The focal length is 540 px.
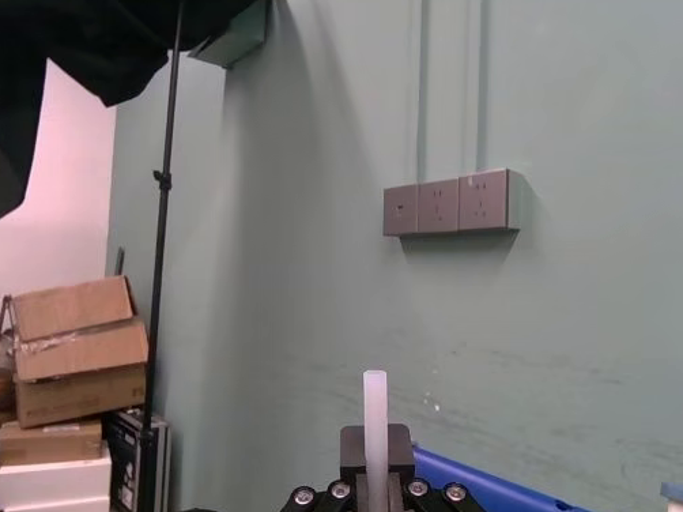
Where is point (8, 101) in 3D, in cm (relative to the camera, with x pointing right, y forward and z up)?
(-76.6, 121.9, 35.6)

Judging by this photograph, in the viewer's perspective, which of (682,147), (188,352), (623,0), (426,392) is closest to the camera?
(682,147)

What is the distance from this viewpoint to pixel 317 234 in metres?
1.196

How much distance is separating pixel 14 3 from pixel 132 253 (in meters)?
1.360

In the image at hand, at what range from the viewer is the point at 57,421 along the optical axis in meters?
1.725

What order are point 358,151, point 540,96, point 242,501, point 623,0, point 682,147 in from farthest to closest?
point 242,501, point 358,151, point 540,96, point 623,0, point 682,147

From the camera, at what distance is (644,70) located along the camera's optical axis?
2.172 feet

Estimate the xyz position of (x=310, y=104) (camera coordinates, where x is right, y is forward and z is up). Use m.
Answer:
(-0.072, 1.251, 0.356)

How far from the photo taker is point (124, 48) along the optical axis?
3.824 feet

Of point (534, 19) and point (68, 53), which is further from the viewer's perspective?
point (68, 53)

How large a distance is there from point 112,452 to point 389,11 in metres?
1.630

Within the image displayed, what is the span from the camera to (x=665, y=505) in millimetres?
616

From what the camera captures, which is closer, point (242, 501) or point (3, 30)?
point (3, 30)

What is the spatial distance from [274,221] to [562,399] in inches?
32.84

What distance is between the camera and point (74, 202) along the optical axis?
2.487m

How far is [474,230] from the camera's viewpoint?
82.0 centimetres

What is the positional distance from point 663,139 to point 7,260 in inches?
99.36

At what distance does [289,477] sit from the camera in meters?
1.235

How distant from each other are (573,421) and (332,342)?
53.6 cm

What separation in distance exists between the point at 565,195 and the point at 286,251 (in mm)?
717

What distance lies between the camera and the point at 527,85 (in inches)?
31.24

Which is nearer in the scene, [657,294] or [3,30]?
[657,294]

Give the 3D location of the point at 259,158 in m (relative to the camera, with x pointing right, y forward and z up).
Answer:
(-0.220, 1.430, 0.260)
